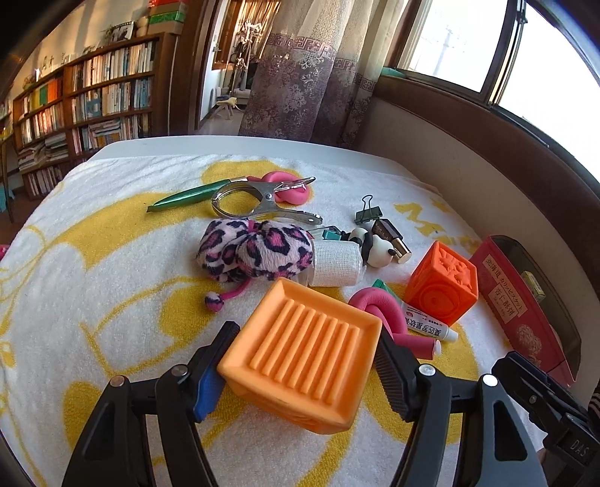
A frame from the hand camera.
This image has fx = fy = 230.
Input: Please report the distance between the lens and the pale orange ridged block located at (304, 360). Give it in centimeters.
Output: about 8.4 centimeters
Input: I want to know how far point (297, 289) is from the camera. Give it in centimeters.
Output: about 10.4 centimeters
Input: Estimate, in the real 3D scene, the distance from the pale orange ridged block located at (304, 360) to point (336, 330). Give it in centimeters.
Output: about 2.1 centimeters
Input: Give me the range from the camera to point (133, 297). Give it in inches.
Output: about 5.4 inches
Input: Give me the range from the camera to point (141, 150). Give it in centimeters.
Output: about 32.4 centimeters
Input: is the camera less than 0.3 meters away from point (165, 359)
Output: yes
